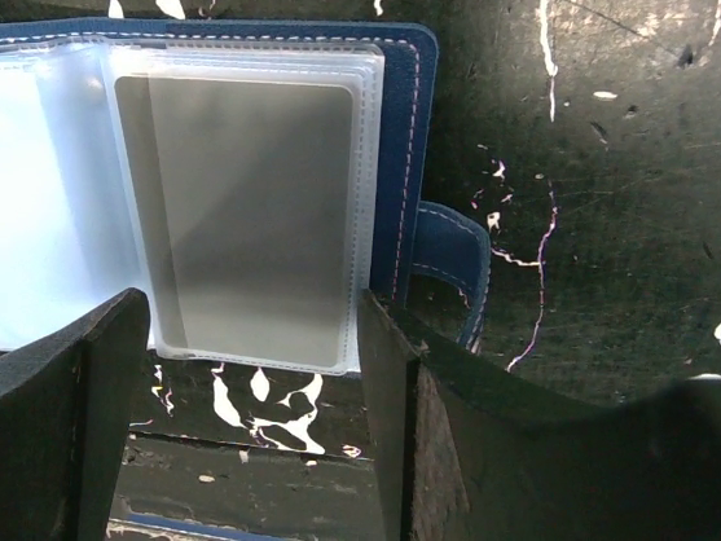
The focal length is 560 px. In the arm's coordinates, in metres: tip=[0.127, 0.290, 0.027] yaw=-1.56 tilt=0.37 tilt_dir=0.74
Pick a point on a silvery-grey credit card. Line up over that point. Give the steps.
Silvery-grey credit card: pixel (253, 218)
Where the gripper would land: (252, 293)
Offset right in the picture ≈ 0.001 m
Offset up in the picture ≈ 0.024 m
Picture right, in the arm's axes = (cos(yaw), sin(yaw)) = (cos(-1.56), sin(-1.56)) = (0.011, -1.000)
Picture up, in the arm's axes = (-sin(yaw), cos(yaw)) = (1.000, 0.011)
Move = offset right * picture right + offset up * picture up = 0.001 * (0.011, -1.000) + 0.024 * (1.000, 0.011) = (0.024, -0.001) m
Goal = tip + move = (0.127, 0.290) + (0.024, -0.001) = (0.151, 0.289) m
Length of the move = sqrt(0.024^2 + (-0.001)^2) = 0.024 m
Lined up before moving (within 0.02 m)? 0.024 >= 0.02, so no
